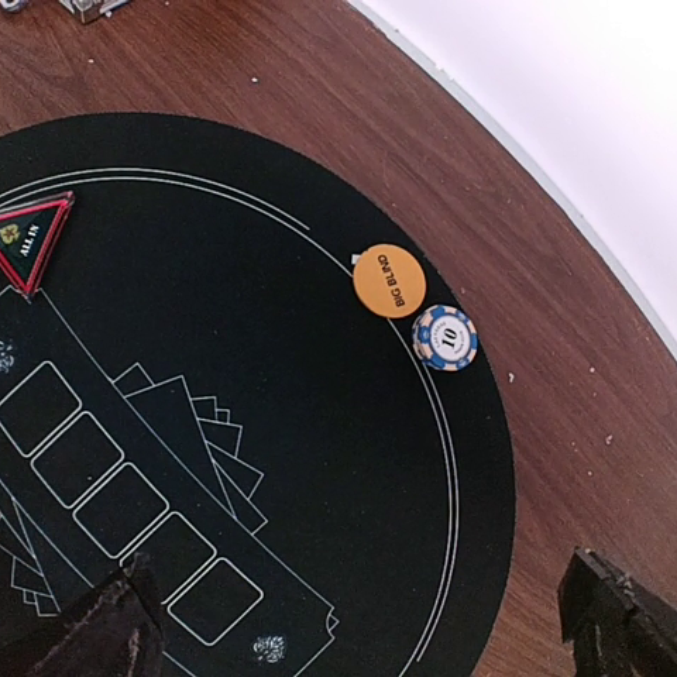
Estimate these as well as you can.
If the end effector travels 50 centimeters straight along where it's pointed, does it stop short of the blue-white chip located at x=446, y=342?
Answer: no
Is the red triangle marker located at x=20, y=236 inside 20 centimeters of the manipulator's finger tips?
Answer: no
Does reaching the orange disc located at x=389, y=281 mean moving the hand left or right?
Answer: right
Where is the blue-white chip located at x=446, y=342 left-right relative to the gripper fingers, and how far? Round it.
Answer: right 5 centimeters
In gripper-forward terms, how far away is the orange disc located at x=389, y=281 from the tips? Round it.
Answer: 23 centimeters
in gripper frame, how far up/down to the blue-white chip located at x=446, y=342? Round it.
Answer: down 3 centimeters
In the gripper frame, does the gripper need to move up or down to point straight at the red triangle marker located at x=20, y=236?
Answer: up
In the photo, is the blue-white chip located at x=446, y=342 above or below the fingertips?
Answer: above
